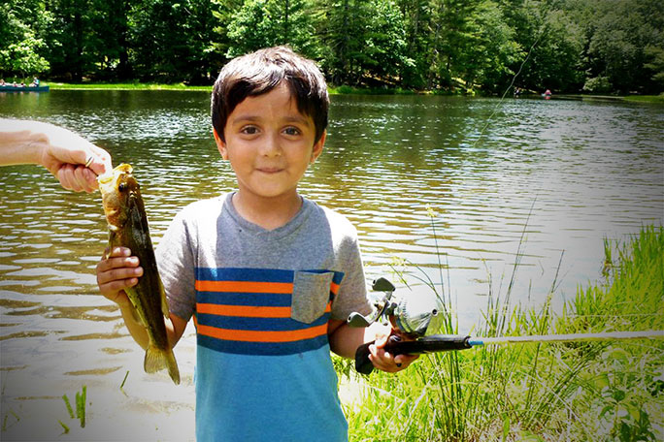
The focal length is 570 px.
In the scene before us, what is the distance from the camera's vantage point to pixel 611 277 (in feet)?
21.2

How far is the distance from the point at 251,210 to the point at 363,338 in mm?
570

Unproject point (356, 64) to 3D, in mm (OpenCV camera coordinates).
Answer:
(2541, -16090, 58812)

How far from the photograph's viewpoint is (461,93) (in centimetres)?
6103

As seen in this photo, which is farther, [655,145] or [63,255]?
[655,145]

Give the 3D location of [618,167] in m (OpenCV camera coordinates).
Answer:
(8.06, -1.51, 16.11)

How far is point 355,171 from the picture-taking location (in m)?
14.8

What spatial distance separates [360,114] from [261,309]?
30851 millimetres

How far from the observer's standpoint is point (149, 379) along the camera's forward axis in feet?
15.0

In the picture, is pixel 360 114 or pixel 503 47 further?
pixel 503 47

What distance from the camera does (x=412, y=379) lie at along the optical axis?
3295mm

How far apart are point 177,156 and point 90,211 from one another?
6.52m

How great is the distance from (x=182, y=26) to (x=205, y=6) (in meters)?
3.18

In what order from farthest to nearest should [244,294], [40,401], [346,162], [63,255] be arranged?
[346,162], [63,255], [40,401], [244,294]

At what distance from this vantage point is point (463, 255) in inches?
317

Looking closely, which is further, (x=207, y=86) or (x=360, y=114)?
(x=207, y=86)

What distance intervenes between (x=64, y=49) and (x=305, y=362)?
5612cm

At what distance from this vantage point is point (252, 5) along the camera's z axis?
4881 cm

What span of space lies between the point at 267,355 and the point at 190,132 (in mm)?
20901

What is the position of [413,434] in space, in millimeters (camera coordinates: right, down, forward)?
(404, 1066, 2854)

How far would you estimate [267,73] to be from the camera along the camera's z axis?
183 cm

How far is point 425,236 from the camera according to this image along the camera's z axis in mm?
8938

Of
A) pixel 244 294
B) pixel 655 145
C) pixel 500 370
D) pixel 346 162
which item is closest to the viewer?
pixel 244 294
